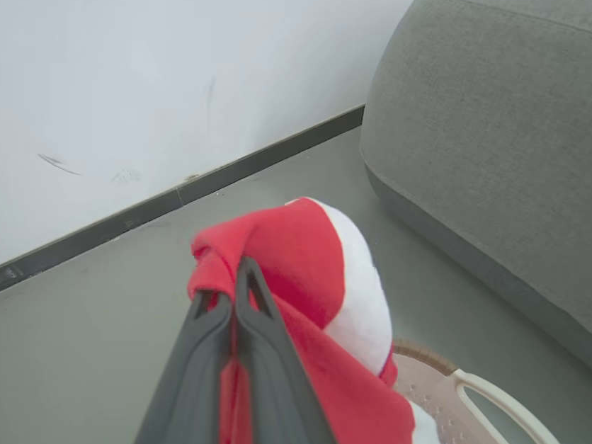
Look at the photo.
Input: In this image, which is closer: point (321, 57) or point (437, 362)?
Output: Point (437, 362) is closer.
Input: Let me know the depth of point (454, 401). Roughly is fine.
Output: Looks like 12 in.
Input: what's the real distance point (265, 159) to point (167, 96)
Roughly is fine.
Output: I'd say 10 in.
Input: Give the depth of point (469, 362) relative to the camera. Roughly is fine.
Output: Somewhere near 18 in.
Input: Could you figure out which of point (448, 83) and point (265, 159) is farther away?
Output: Farther: point (265, 159)
Input: I'd like to know the distance between point (469, 362) and point (448, 83). Roughly is fine.
Output: Estimated: 13 in.
